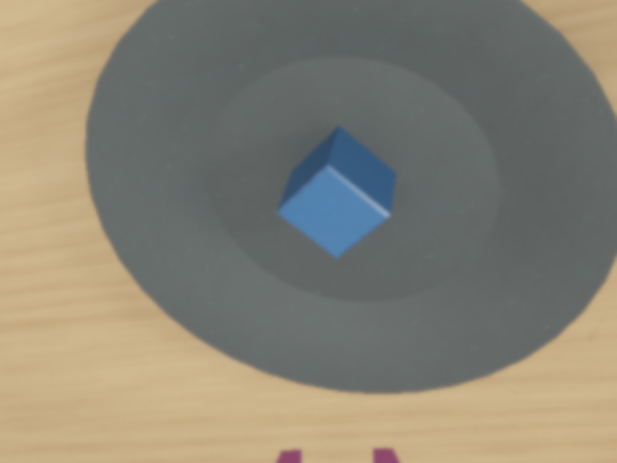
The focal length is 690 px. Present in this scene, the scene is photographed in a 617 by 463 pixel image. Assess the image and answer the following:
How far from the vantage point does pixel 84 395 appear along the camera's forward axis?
18.29 inches

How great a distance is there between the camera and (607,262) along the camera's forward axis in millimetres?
295

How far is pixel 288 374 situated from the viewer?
380mm

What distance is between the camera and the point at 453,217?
1.043 feet

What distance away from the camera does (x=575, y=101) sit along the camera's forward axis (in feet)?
0.84

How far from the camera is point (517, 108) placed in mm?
272

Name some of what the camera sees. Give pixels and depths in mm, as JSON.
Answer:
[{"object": "block", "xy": [339, 193], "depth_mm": 279}, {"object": "plate", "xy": [414, 97], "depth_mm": 284}]

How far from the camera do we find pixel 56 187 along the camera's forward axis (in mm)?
356
